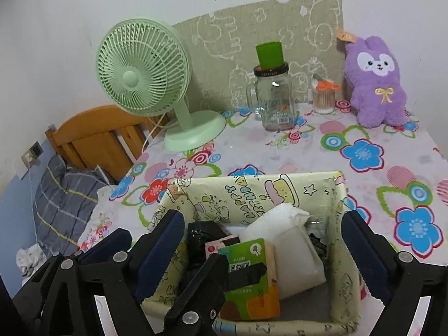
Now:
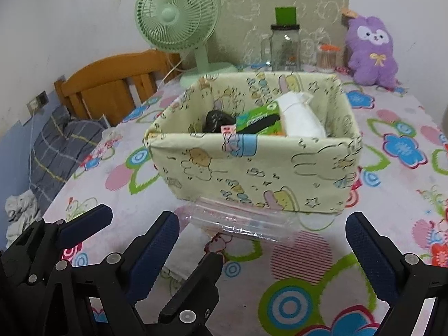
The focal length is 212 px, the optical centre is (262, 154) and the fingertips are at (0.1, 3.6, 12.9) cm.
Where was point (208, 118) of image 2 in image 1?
[189, 231]
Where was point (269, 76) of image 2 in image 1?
[252, 182]
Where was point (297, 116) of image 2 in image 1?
[291, 249]
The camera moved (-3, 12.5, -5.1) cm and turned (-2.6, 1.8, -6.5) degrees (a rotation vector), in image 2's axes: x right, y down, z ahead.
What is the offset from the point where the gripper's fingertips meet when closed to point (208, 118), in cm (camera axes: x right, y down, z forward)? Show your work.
In image 1: (189, 231)
Lens distortion: too large to triangulate
Depth by eye ≈ 28.9 cm
Right of the camera ≈ -7.7 cm
Down from the camera ≈ -5.2 cm
Offset = (right, down, depth) - fingertips = (-7.7, -5.2, 28.9) - (0.1, 3.6, 12.9) = (-7.8, -8.8, 16.0) cm
Between the fingers? no
